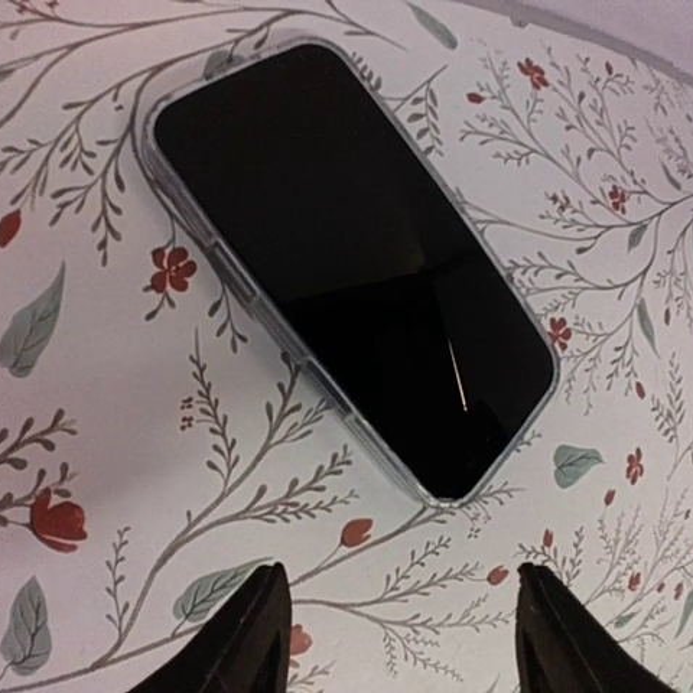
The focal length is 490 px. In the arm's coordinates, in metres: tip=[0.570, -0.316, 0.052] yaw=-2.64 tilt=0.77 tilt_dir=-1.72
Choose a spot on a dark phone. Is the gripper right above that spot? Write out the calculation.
Dark phone: pixel (285, 150)
Where the gripper would land: (320, 538)
Offset right in the picture ≈ -0.018 m
Offset up in the picture ≈ 0.110 m
Picture right, in the arm's axes = (cos(yaw), sin(yaw)) = (cos(-2.64), sin(-2.64)) = (-0.877, -0.481)
Picture up, in the arm's axes = (-sin(yaw), cos(yaw)) = (0.481, -0.877)
Move = offset right × picture right + offset up × picture up = -0.018 × (-0.877, -0.481) + 0.110 × (0.481, -0.877) = (0.069, -0.088) m
Target = tip + move = (0.570, -0.316) + (0.069, -0.088) = (0.639, -0.404) m
Length of the move = √(0.069² + (-0.088)²) = 0.112 m
Lined up (within 0.02 m)? 0.112 ≥ 0.02, so no
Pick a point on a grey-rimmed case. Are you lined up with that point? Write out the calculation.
Grey-rimmed case: pixel (227, 266)
Where the gripper would land: (320, 538)
Offset right in the picture ≈ -0.030 m
Offset up in the picture ≈ 0.077 m
Picture right, in the arm's axes = (cos(yaw), sin(yaw)) = (cos(-2.64), sin(-2.64)) = (-0.877, -0.481)
Picture up, in the arm's axes = (-sin(yaw), cos(yaw)) = (0.481, -0.877)
Move = offset right × picture right + offset up × picture up = -0.030 × (-0.877, -0.481) + 0.077 × (0.481, -0.877) = (0.063, -0.053) m
Target = tip + move = (0.570, -0.316) + (0.063, -0.053) = (0.633, -0.369) m
Length of the move = √(0.063² + (-0.053)²) = 0.082 m
Lined up (within 0.02 m)? 0.082 ≥ 0.02, so no
